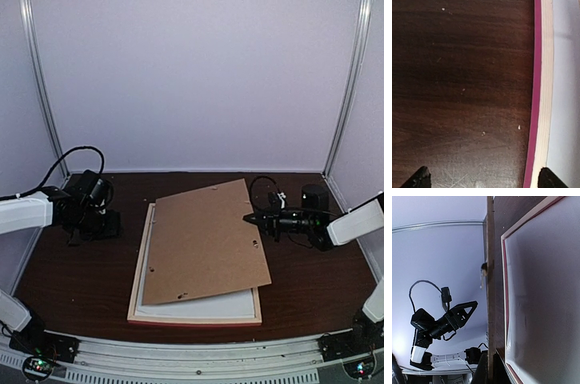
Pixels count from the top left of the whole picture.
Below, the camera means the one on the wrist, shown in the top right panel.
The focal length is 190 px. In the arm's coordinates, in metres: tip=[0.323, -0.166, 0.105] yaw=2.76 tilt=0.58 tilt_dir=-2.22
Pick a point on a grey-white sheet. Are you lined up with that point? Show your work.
Grey-white sheet: pixel (568, 96)
Going straight down, the gripper lands at: (468, 143)
Gap right in the picture ≈ 0.116 m
Gap up in the picture ≈ 0.050 m
Picture right, in the arm's axes = (cos(yaw), sin(yaw)) = (cos(2.76), sin(2.76)) = (-0.928, 0.372)
Picture up, in the arm's axes = (-sin(yaw), cos(yaw)) = (-0.372, -0.928)
Move = gap right × picture right + gap up × picture up = 0.116 × (-0.928, 0.372) + 0.050 × (-0.372, -0.928) = (-0.126, -0.003) m
New position = tip + move = (0.323, -0.166) + (-0.126, -0.003) = (0.197, -0.169) m
Length of the move = √((-0.126)² + (-0.003)²) = 0.126 m
Lined up (within 0.02 m)? 0.126 ≥ 0.02, so no
